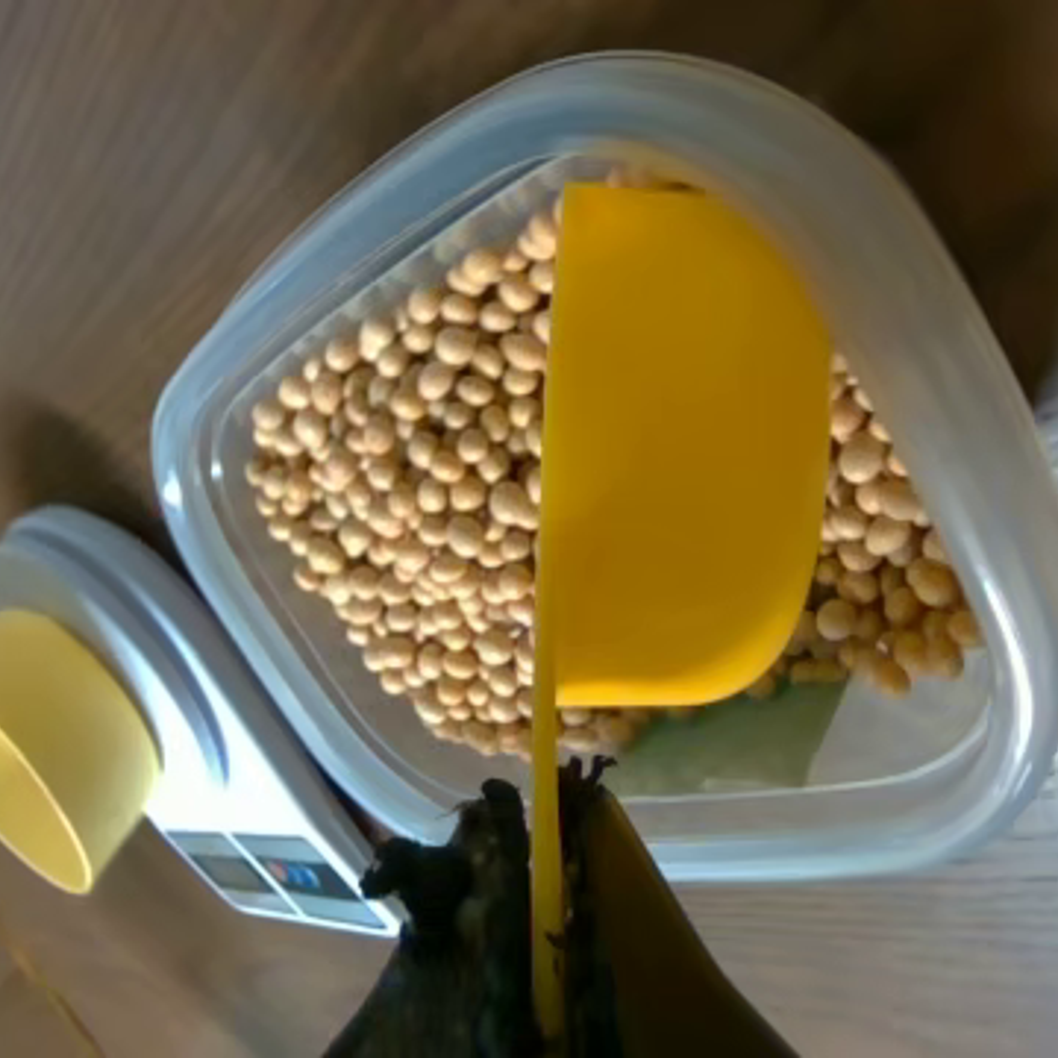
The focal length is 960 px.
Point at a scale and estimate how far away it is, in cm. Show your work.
Pixel: (245, 812)
Opposite edges: (24, 518), (350, 931)
Size in pixels = sqrt((350 - 24)^2 + (931 - 518)^2) = 526 px
True size ≈ 22.1 cm
Depth = focal length * true size / size in pixels = 960 * 22.1 / 526 = 40.3 cm
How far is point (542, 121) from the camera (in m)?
0.112
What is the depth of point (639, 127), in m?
0.104
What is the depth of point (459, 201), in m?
0.129
